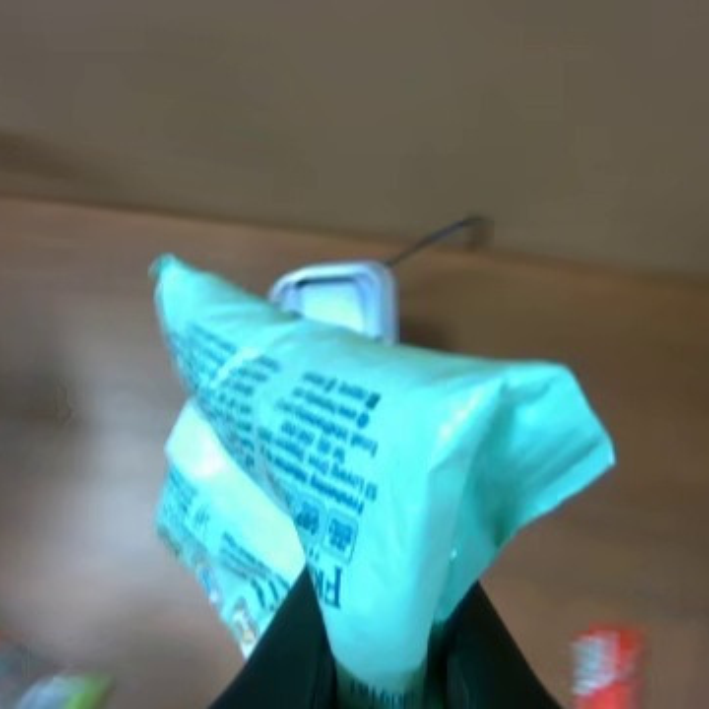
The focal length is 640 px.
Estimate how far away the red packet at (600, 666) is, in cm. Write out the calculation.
Real size ≈ 4.2 cm
Edge pixels: (576, 666), (637, 666)
Size in pixels = 637 - 576 = 61 px
Depth = focal length × real size / size in pixels = 640 × 4.2 / 61 = 44.1 cm
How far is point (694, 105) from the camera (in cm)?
39.8
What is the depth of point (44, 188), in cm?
66.8
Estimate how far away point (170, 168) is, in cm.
58.8
